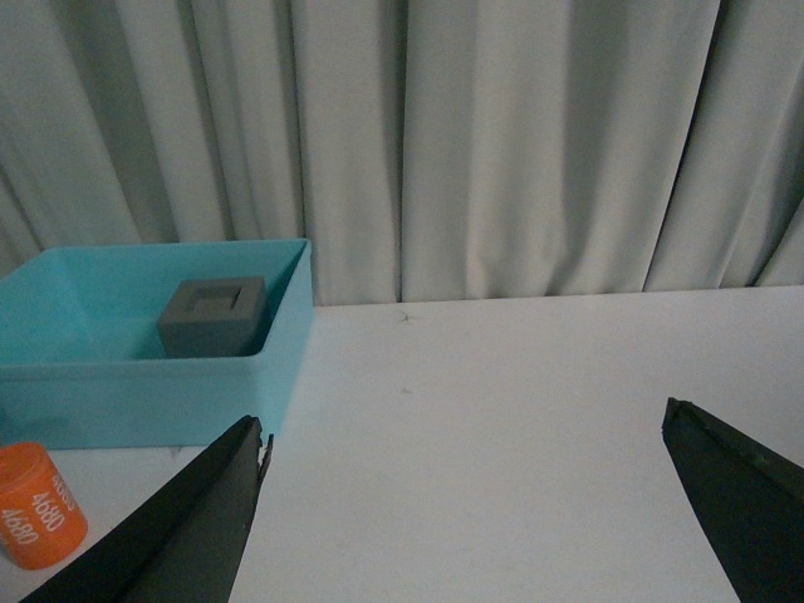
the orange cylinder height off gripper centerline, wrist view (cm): 22.7 down
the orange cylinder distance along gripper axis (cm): 14.4
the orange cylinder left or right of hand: left
